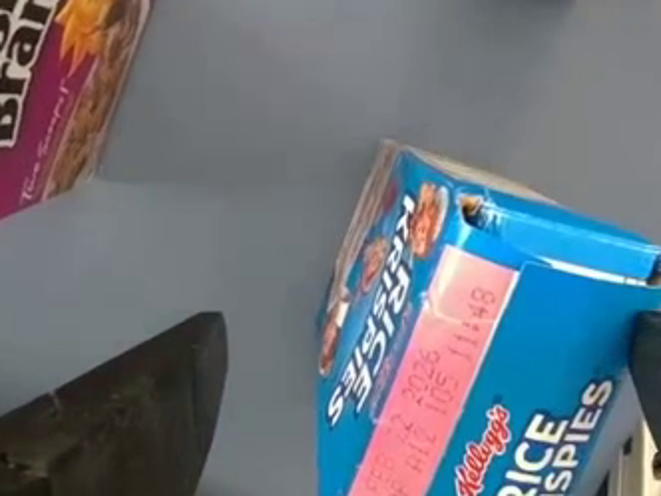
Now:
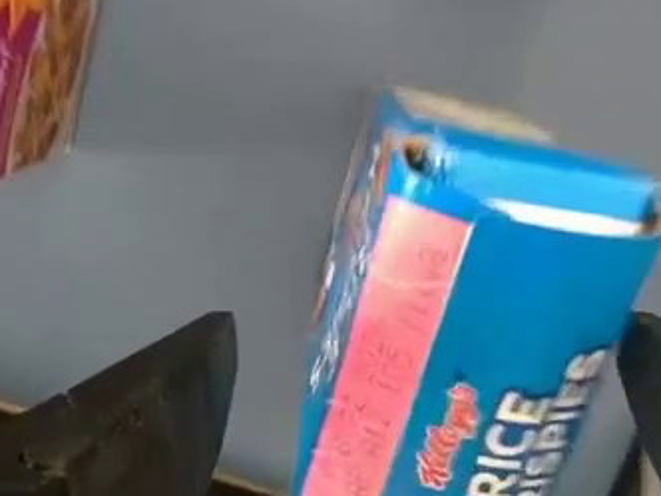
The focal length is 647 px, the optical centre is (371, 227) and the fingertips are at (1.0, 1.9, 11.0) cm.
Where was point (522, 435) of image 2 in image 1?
[544, 452]
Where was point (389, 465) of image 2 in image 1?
[430, 478]
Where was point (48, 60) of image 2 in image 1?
[92, 98]
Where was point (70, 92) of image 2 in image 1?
[102, 127]
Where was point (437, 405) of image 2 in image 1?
[477, 424]
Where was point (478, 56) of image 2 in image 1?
[476, 122]
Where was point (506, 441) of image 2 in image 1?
[531, 457]
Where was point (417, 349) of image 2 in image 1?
[464, 375]
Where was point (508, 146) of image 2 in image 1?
[542, 209]
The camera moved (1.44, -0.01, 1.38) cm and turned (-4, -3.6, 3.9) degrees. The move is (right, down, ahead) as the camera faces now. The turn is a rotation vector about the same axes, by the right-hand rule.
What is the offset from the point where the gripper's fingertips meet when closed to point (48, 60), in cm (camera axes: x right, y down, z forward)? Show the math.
Same point in image 1: (92, 98)
Lens distortion: small
Without the rotation = (92, 98) rotated by (4, 3.6, -3.9) degrees = (126, 72)
Disparity in x = 126 - 48 = 78 px
Pixels from centre = 126 - 371 = -245 px
Depth = (focal length * move right - pixels from centre * move ahead) / disparity = (647 * 1.44 - (-245) * 1.38) / 78 = (931.68 - (-338.1)) / 78 = 1269.78 / 78 = 16.3 cm
Right of the camera = (x - centre x) * depth / focal length = (48 - 371) * 16.3 / 647 = -8.1 cm
Down from the camera = (y - centre y) * depth / focal length = (60 - 227) * 16.3 / 647 = -4.2 cm
From the fingertips = (right, down, depth) - fingertips = (-8.1, -4.2, 16.3) - (1.0, 1.9, 11.0) = (-9.1, -6.1, 5.3) cm
If I closed now, would that point be between the fingertips? no
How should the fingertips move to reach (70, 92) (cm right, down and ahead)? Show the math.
Same point in image 1: (102, 127)
Lens distortion: small
Without the rotation = (102, 127) rotated by (4, 3.6, -3.9) degrees = (138, 100)
Disparity in x = 138 - 70 = 68 px
Pixels from centre = 138 - 371 = -233 px
Depth = (focal length * move right - pixels from centre * move ahead) / disparity = (647 * 1.44 - (-233) * 1.38) / 68 = (931.68 - (-321.54)) / 68 = 1253.22 / 68 = 18.4 cm
Right of the camera = (x - centre x) * depth / focal length = (70 - 371) * 18.4 / 647 = -8.6 cm
Down from the camera = (y - centre y) * depth / focal length = (92 - 227) * 18.4 / 647 = -3.8 cm
From the fingertips = (right, down, depth) - fingertips = (-8.6, -3.8, 18.4) - (1.0, 1.9, 11.0) = (-9.6, -5.7, 7.4) cm
If I closed now, would that point be between the fingertips? no
